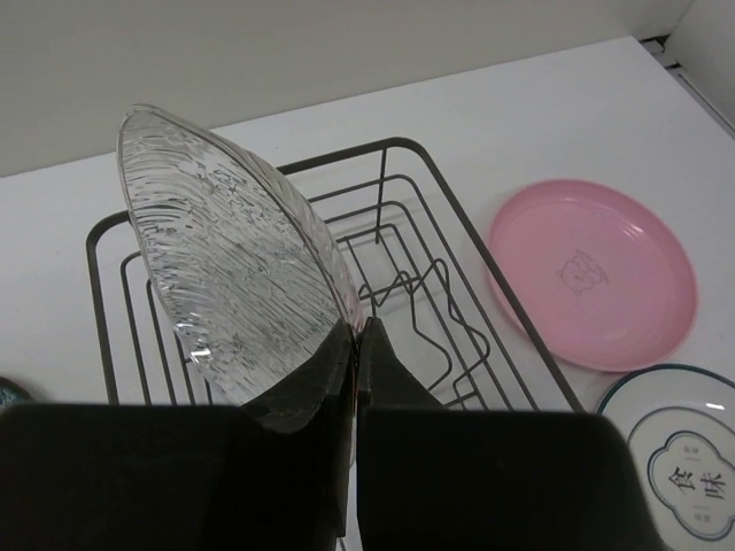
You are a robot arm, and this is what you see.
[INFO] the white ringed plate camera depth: 14.2 inches
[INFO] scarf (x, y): Not in frame
